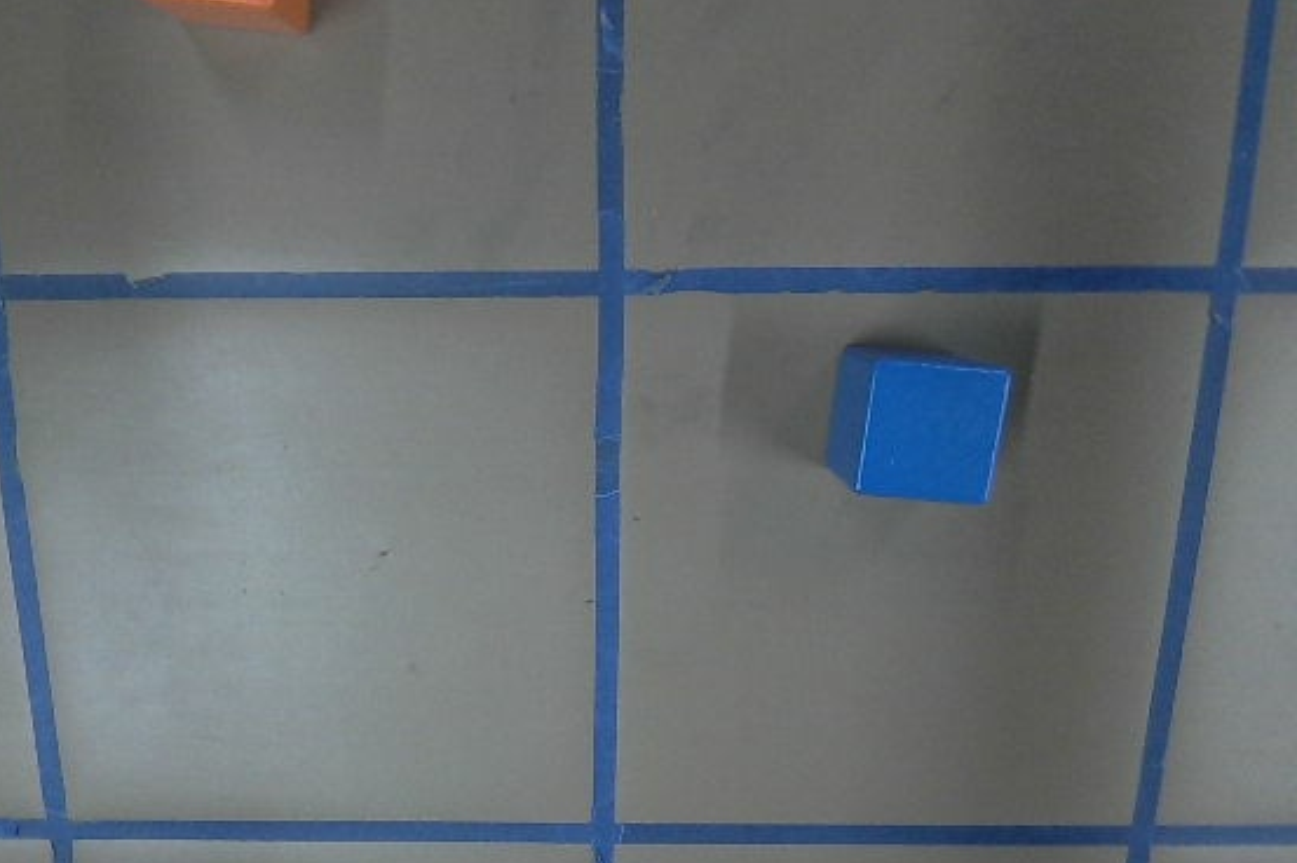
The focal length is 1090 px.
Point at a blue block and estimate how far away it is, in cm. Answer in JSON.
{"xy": [918, 416], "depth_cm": 38.7}
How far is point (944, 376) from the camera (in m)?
0.384
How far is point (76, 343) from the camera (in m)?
0.437
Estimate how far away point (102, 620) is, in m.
0.467
